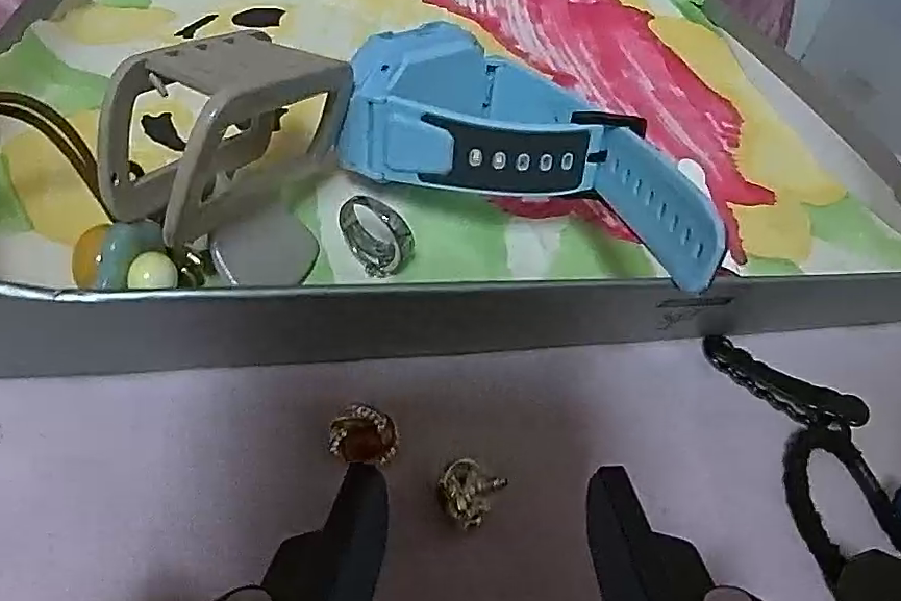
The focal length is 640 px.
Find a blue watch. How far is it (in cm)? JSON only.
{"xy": [485, 125], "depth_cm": 14.8}
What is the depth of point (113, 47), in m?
0.198
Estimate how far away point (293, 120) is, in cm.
18.6
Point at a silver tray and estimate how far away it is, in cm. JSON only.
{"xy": [310, 328], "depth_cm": 12.6}
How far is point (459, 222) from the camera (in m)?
0.182
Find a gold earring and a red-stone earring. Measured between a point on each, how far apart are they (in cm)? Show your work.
Gold earring: at (467, 494), depth ≈ 12.7 cm
Red-stone earring: at (364, 434), depth ≈ 12.8 cm
Gap across the image ≈ 2.4 cm
Depth gap = 12.8 − 12.7 = 0.1 cm
Distance = √(gap across the image² + depth gap²) = √(2.4² + 0.1²) = 2.4 cm
